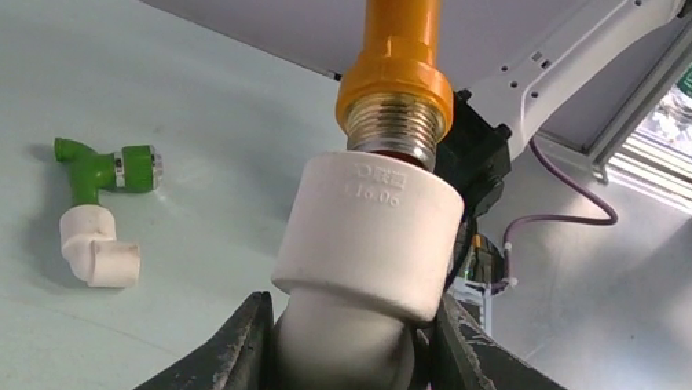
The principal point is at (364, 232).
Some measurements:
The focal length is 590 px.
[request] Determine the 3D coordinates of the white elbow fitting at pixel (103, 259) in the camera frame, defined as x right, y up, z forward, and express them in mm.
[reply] -181, -18, 408
